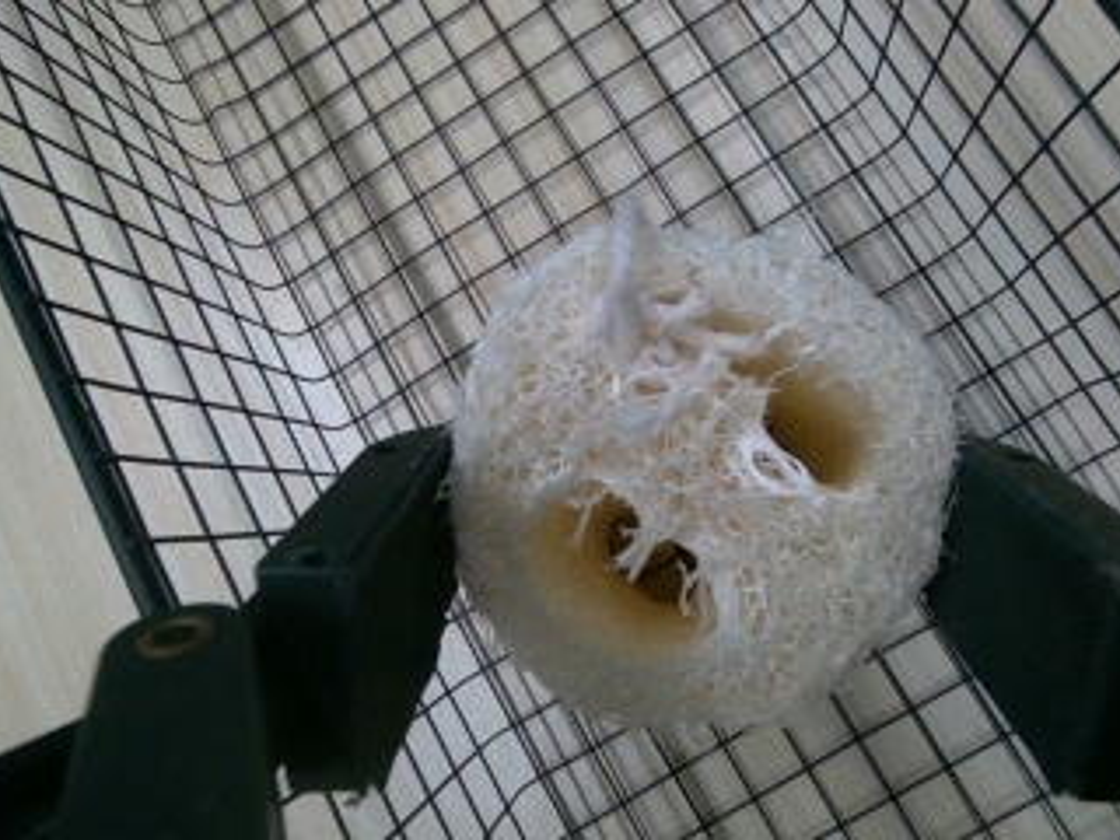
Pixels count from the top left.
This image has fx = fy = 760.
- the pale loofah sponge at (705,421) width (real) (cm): 5.3
